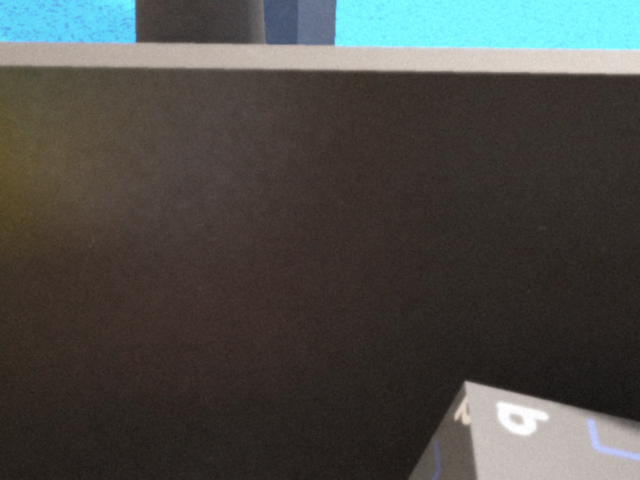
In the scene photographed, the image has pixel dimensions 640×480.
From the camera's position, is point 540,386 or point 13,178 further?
point 540,386

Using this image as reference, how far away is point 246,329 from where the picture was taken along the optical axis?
0.282 metres

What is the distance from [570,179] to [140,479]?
12.7cm

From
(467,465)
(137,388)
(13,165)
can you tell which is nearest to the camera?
(467,465)

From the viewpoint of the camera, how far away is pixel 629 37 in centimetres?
200.3

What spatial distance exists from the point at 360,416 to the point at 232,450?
32 mm

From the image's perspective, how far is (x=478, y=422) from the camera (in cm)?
23.8

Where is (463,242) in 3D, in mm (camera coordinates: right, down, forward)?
(29, 1, 268)

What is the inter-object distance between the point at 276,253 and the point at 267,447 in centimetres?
5.8

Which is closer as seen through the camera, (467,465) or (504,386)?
(467,465)

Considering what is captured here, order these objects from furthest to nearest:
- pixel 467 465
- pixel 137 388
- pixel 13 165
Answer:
pixel 137 388 → pixel 13 165 → pixel 467 465

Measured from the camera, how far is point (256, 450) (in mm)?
306

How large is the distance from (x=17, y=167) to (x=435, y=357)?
0.325 ft

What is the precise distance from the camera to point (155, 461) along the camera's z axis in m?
0.308

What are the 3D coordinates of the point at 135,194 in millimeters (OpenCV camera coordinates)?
(-37, -9, 260)

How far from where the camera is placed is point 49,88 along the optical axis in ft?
0.801

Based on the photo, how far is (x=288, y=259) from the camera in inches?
10.64

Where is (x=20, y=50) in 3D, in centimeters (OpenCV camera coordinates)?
(-5.6, -3.6, 24.5)

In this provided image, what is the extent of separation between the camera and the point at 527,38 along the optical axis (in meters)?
1.994

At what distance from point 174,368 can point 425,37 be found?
1.744 meters

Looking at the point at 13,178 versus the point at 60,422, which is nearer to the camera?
the point at 13,178

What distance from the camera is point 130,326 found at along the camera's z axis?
28.1cm

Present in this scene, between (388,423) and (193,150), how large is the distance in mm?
86
